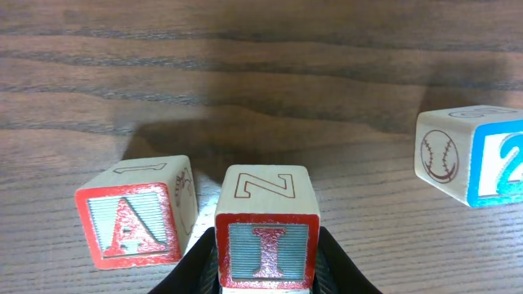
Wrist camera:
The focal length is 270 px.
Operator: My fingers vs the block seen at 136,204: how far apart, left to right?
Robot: left by 3.9 centimetres
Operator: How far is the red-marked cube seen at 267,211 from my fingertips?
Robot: approximately 2.5 centimetres
